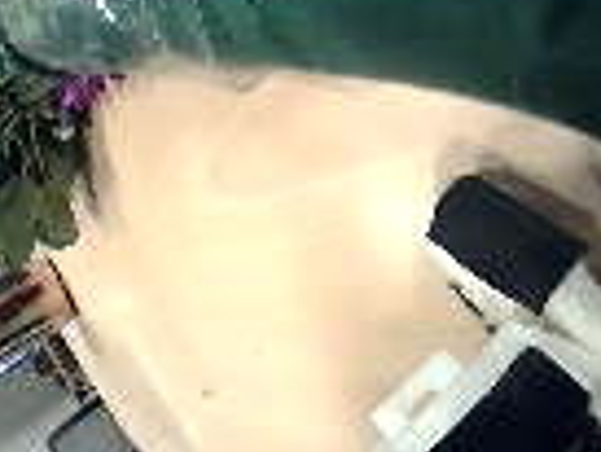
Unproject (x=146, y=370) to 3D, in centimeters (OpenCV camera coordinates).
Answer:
(-13.7, 12.8, 25.9)

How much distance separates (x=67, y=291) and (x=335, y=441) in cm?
38.5

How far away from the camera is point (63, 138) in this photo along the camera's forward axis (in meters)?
0.154

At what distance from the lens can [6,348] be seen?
286 millimetres

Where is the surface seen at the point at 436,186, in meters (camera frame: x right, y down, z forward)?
(0.030, -0.009, 0.073)

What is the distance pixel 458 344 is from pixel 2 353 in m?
0.461

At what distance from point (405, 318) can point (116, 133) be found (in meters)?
0.147

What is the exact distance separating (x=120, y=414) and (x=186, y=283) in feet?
1.932

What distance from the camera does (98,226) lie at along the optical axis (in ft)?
0.653

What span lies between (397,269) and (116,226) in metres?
0.165

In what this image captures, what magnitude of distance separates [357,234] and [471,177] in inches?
1.33

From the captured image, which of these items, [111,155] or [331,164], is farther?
[111,155]

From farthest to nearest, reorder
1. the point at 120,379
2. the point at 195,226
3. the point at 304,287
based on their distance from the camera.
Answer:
the point at 120,379 > the point at 195,226 > the point at 304,287

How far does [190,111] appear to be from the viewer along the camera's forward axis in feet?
0.362

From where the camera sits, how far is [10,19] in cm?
5.2

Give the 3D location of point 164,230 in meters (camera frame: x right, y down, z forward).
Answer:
(-0.063, 0.001, 0.148)

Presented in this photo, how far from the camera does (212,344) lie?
0.160 metres

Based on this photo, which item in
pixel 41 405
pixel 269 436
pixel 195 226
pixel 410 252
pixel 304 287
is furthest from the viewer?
pixel 41 405

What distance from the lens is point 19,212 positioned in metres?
0.134

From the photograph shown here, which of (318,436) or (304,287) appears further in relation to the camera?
(318,436)

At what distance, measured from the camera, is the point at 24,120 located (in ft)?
0.420

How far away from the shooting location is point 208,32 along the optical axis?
0.040 meters
